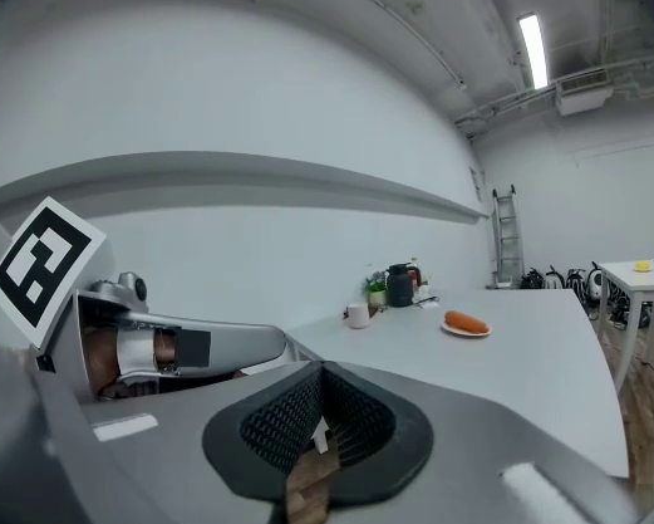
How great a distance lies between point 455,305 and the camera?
2.497ft

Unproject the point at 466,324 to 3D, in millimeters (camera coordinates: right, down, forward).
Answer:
(430, 193, 495)

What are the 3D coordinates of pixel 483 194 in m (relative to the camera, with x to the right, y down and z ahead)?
(2.696, -1.167, 2.632)

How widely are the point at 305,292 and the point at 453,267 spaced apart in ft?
5.62

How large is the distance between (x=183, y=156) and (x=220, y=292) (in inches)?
20.41

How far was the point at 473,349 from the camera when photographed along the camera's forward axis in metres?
0.40

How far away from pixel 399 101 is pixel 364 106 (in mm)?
636

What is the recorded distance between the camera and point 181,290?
59.4 centimetres

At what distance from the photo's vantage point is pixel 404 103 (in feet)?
4.52

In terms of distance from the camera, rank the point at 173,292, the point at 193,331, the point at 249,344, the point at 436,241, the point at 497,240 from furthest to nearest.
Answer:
1. the point at 497,240
2. the point at 436,241
3. the point at 173,292
4. the point at 249,344
5. the point at 193,331

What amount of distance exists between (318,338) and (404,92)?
2262 millimetres

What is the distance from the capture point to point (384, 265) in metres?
1.19

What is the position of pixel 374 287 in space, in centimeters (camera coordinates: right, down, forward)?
(26.4, 13.9, 102.7)

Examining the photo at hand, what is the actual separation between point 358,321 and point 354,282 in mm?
343

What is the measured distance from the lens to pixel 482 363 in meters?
0.34

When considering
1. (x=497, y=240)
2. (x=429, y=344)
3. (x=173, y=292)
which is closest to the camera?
(x=429, y=344)

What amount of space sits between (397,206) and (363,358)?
1.14 metres

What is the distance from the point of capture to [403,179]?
3.772 ft

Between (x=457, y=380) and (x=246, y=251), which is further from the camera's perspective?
(x=246, y=251)

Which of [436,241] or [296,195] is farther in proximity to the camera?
[436,241]

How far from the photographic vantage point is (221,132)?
22.27 inches

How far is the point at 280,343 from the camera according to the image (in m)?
0.14

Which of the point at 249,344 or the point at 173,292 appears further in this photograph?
the point at 173,292
